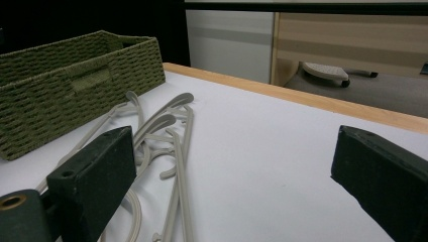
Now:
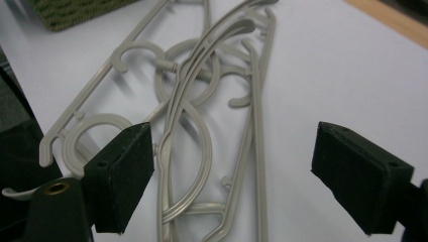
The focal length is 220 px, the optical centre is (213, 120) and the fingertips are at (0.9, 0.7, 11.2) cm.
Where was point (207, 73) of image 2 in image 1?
[140, 158]
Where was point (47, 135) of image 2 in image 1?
out of view
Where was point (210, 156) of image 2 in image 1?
[139, 219]
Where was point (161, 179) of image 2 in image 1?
out of view
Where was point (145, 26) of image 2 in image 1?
[90, 137]
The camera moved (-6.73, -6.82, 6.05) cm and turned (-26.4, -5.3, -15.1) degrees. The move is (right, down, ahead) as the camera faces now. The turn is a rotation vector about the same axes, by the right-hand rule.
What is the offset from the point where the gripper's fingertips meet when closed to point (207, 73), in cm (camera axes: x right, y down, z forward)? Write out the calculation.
Same point in image 1: (140, 158)
Lens distortion: small
With the camera's turn undone = (140, 158) rotated by (26.4, 5.3, 15.1) degrees = (165, 37)
Parallax in x = 165 − 207 = -42 px
Pixels from centre = 165 − 213 = -48 px
Depth = (focal length × move right − pixels from centre × move ahead) / parallax = (220 × (-6.73) − (-48) × 6.05) / (-42) = (-1480.6 − (-290.4)) / (-42) = -1190.2 / (-42) = 28.3 cm
Right of the camera ≈ -0.8 cm
Down from the camera ≈ -6.2 cm
From the fingertips = (right, down, depth) − fingertips = (-0.8, -6.2, 28.3) − (0.9, 0.7, 11.2) = (-1.7, -6.9, 17.1) cm
Between the fingers? no
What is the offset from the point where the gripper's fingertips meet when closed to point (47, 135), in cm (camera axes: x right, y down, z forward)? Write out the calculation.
Same point in image 1: out of view, so can't triangulate
Estimated depth ≈ 21.9 cm
Right of the camera ≈ -16.7 cm
Down from the camera ≈ 1.5 cm
From the fingertips = (right, down, depth) − fingertips = (-16.7, 1.5, 21.9) − (0.9, 0.7, 11.2) = (-17.6, 0.8, 10.7) cm
Between the fingers? no
